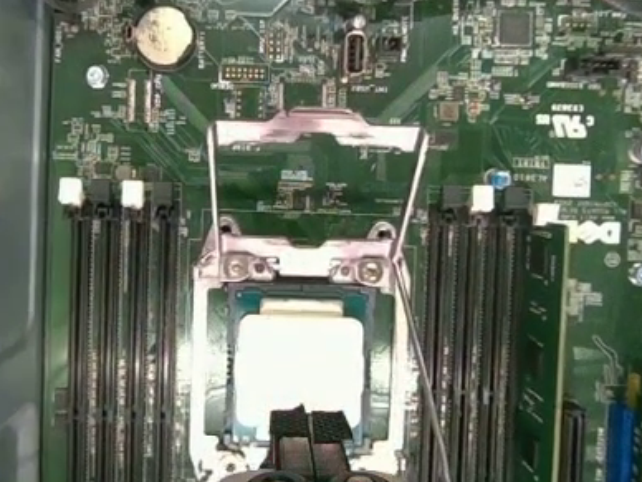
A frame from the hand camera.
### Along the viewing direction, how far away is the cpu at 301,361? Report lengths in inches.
Approx. 9.1in.

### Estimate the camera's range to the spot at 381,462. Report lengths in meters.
Approx. 0.243m.

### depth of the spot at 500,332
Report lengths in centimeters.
Approx. 24.0cm.

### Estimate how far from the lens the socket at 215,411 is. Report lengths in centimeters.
Approx. 23.6cm.

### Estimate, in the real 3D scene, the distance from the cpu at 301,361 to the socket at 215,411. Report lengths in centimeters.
Approx. 3.7cm.

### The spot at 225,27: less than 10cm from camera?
No.

